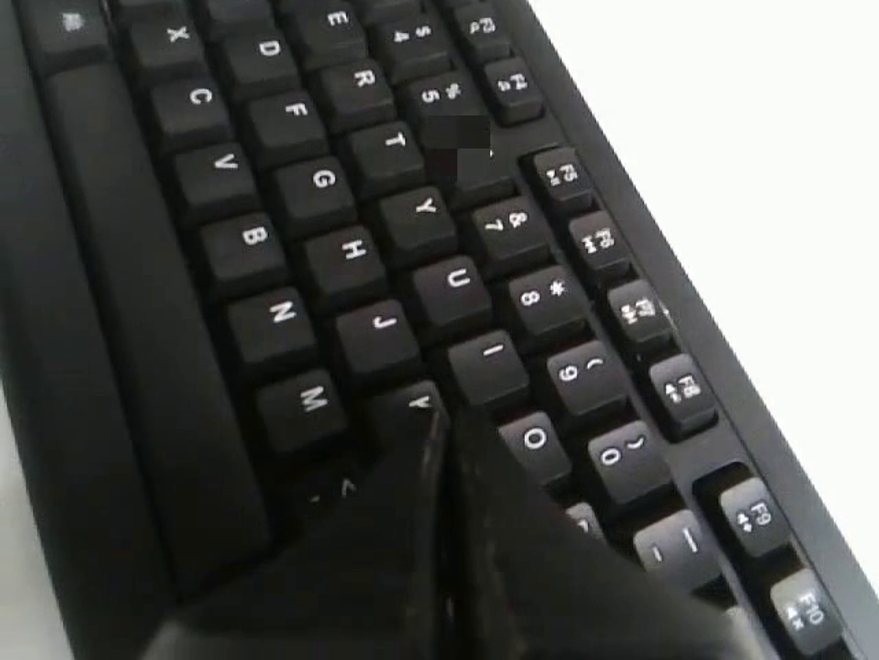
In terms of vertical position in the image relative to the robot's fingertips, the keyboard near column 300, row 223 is further up.
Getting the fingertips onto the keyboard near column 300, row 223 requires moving 1.2 inches to the left, 1.5 inches up and 1.7 inches forward.
